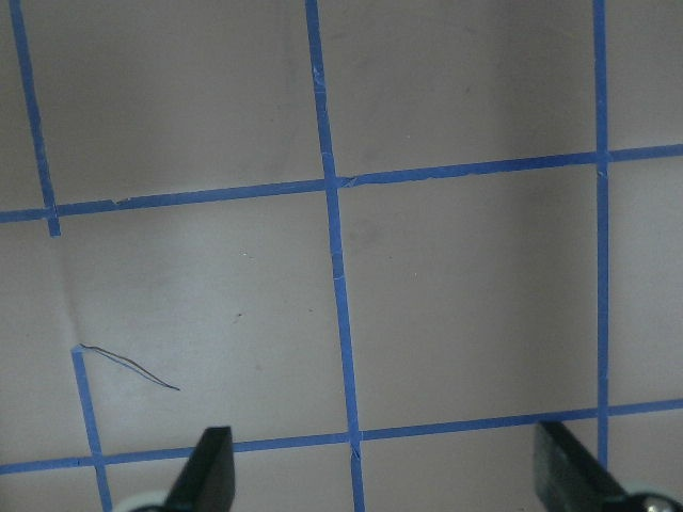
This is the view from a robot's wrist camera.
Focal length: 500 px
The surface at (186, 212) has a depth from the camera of 17 inches.
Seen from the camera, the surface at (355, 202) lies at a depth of 17 inches.
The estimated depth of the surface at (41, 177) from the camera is 17 inches.
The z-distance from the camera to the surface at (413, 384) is 18 inches.
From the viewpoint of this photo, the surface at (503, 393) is 18 inches away.
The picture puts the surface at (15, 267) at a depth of 17 inches.
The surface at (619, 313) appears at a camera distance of 18 inches.
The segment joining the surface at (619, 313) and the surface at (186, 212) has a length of 16 inches.
